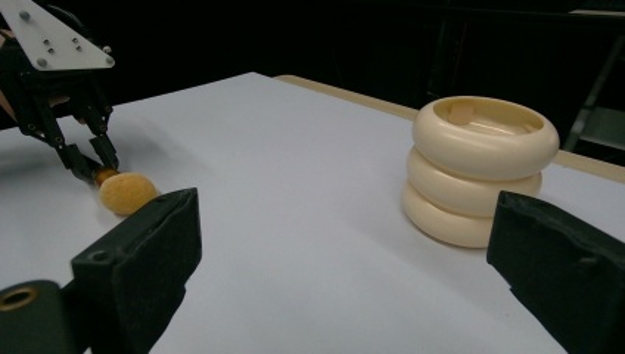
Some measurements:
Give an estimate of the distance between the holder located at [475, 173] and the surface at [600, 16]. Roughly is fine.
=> Approximately 37 inches
